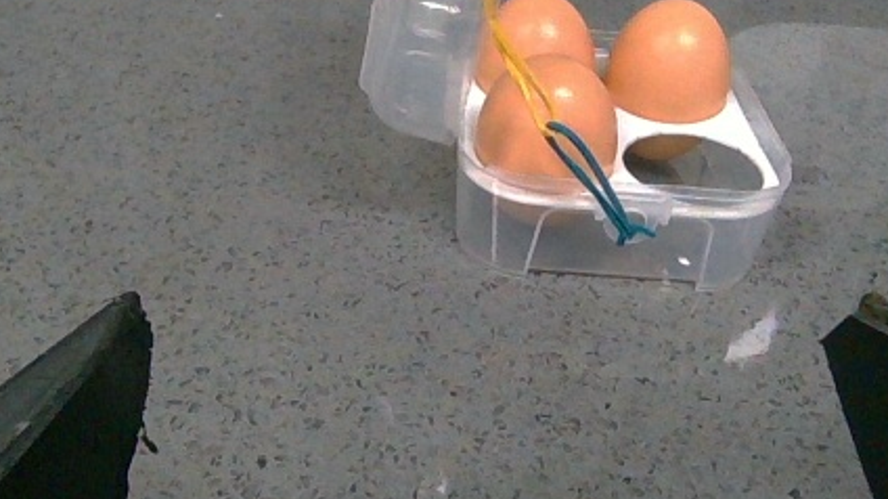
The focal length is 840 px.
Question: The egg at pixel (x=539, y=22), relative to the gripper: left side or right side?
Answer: Right

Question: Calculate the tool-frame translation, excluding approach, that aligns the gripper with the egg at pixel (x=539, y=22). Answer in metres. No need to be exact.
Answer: Right: 0.03 m / down: 0.03 m

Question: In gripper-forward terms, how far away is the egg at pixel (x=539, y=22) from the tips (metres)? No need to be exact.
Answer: Roughly 0.18 m

